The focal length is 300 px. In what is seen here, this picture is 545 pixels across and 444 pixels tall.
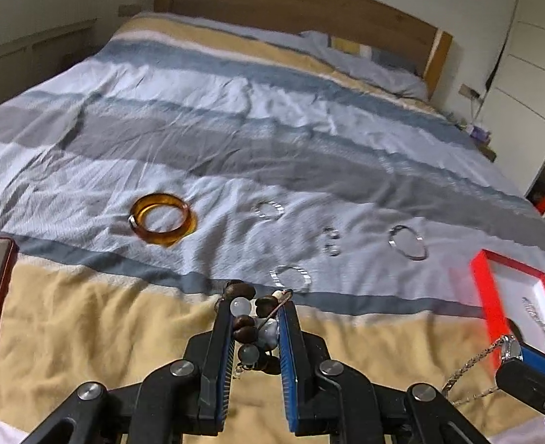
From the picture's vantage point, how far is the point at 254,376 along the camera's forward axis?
0.221 m

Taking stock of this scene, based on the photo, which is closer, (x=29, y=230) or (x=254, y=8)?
(x=29, y=230)

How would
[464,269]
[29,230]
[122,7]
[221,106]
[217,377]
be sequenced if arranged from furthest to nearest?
[122,7]
[221,106]
[464,269]
[29,230]
[217,377]

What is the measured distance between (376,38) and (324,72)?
2.058 ft

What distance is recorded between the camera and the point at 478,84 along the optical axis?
5.440 ft

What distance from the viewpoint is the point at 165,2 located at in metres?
1.371

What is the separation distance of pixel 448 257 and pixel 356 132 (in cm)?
42.7

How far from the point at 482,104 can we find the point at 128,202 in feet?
7.866

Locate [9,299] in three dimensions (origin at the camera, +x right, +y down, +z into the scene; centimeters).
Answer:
(-25.9, 7.5, 20.8)

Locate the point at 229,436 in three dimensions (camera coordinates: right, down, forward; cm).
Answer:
(-3.0, 15.9, 18.4)

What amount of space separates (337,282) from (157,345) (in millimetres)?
201

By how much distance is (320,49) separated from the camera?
4.504ft

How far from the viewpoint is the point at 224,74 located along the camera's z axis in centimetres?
89.2

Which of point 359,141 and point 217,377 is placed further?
point 359,141

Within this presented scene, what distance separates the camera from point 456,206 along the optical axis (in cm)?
56.0

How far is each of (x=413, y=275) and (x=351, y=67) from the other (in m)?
1.364

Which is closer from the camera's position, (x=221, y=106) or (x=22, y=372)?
(x=22, y=372)

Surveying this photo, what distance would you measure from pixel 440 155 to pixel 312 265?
0.695 metres

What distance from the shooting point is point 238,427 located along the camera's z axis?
0.190 metres

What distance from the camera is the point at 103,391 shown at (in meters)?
0.062

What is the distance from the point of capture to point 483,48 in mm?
1483

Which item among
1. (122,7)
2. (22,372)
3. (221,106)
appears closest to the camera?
(22,372)

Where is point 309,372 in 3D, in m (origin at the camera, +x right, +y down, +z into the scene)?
(0.010, 0.041, 0.076)
